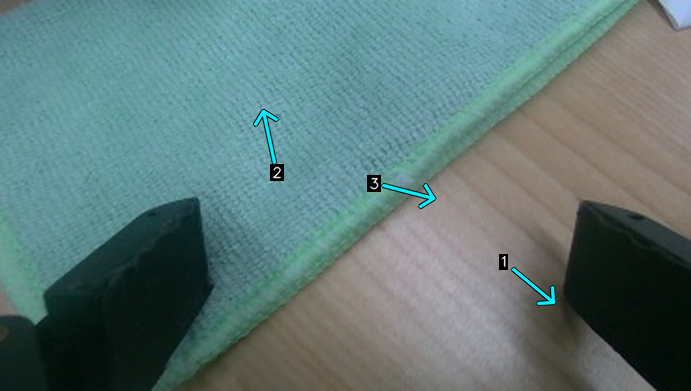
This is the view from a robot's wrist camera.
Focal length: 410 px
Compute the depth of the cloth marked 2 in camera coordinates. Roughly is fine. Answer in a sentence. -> The z-distance from the camera to the cloth marked 2 is 5 inches.
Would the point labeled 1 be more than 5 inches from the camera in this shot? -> No
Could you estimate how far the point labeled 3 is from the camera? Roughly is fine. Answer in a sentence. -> The point labeled 3 appears at a camera distance of 4 inches.
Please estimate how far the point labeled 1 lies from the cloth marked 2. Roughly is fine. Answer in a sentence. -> The real-world distance between the point labeled 1 and the cloth marked 2 is approximately 4 inches.
